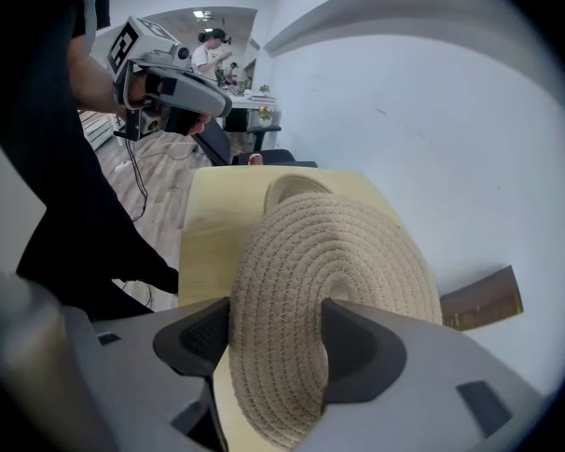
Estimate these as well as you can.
<question>Along the viewing direction, how far away is pixel 183,276? Tell me briefly.</question>
<answer>188 millimetres or so.</answer>
<question>how far between pixel 183,276 and the round woven straw lid at 338,261
Tell me briefly.</question>
<answer>I get 223 millimetres.</answer>
<question>I'd like to know the distance between pixel 159,171 and pixel 287,265. Tell me briefly.</question>
<answer>1839 millimetres or so.</answer>
<question>I'd like the distance from the camera to the round woven straw lid at 338,261. Tell me briefly.</question>
<answer>103 millimetres.</answer>
